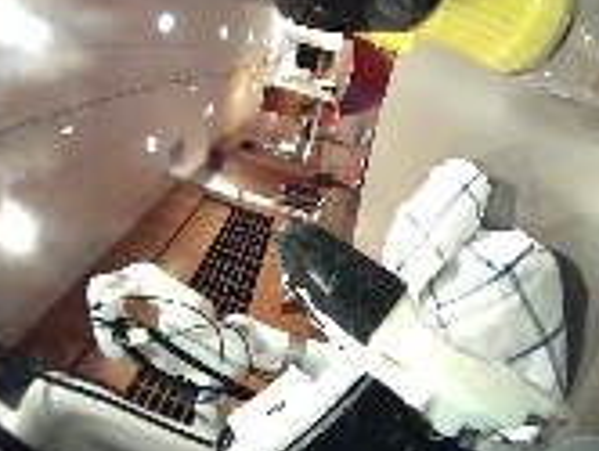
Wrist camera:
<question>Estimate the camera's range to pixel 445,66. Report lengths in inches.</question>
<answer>15.2 in</answer>
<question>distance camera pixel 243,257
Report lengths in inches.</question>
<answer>139.1 in</answer>
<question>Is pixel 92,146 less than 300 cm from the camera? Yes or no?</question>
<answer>yes</answer>
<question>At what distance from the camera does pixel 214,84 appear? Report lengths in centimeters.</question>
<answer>370.0 cm</answer>
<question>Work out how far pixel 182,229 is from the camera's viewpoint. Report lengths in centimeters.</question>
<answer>346.1 cm</answer>
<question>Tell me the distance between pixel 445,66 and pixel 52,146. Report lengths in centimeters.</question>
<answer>257.0 cm</answer>
